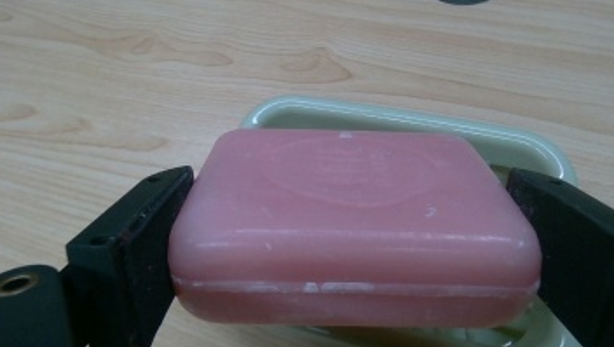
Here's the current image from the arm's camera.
What distance is the spot at pixel <487, 285> from the camera at? Answer: 6.9 cm
distance camera the spot at pixel <416, 9> Answer: 21.5 cm
Which one is more distant from the lens: the pale green soap dish at <506, 152> or the spot at pixel <325, 84>? Answer: the spot at pixel <325, 84>
